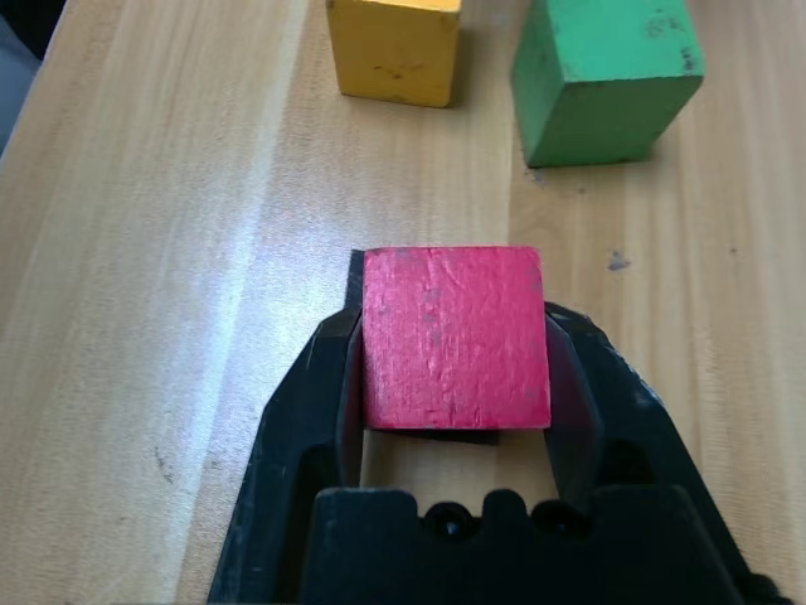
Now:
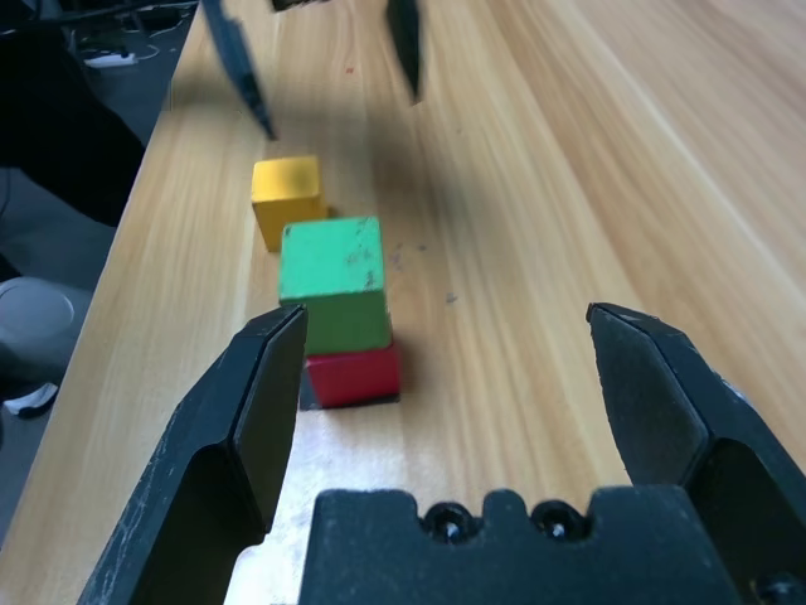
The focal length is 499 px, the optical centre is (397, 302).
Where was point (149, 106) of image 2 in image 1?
out of view
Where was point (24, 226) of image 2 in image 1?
out of view
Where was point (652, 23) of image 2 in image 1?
out of view
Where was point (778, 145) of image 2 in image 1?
out of view
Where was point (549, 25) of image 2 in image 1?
out of view
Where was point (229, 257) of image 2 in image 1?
[251, 92]
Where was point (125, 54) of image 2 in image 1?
out of view
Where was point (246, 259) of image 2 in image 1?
[278, 100]
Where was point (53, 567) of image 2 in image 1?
out of view
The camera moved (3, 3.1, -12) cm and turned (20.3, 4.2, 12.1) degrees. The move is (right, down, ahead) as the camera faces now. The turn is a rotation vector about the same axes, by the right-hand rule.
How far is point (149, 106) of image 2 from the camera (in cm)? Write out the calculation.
In image 1: out of view, so can't triangulate
Depth ≈ 202.6 cm
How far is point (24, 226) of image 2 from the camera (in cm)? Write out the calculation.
In image 1: out of view, so can't triangulate
Depth ≈ 146.0 cm
